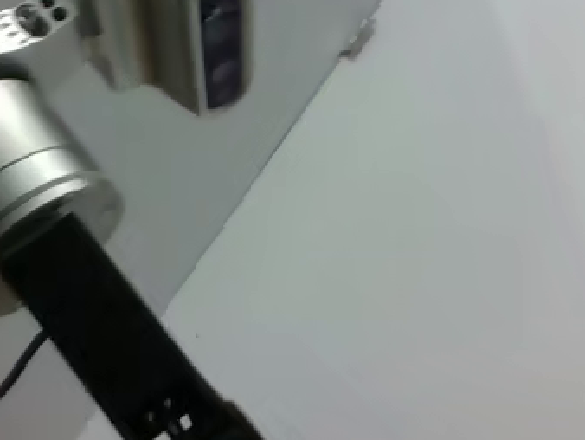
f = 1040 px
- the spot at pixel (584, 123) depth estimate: 30.9 in
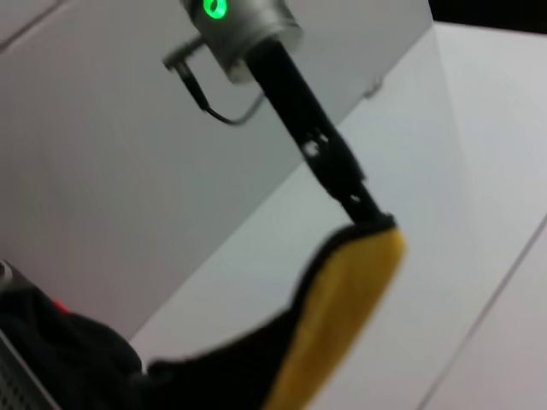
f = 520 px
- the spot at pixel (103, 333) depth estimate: 18.4 in
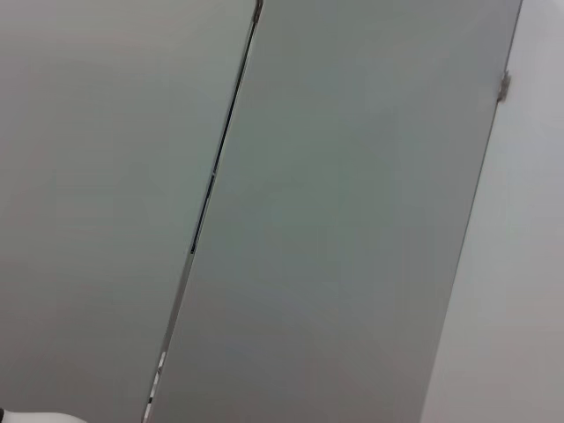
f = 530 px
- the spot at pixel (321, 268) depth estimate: 27.5 in
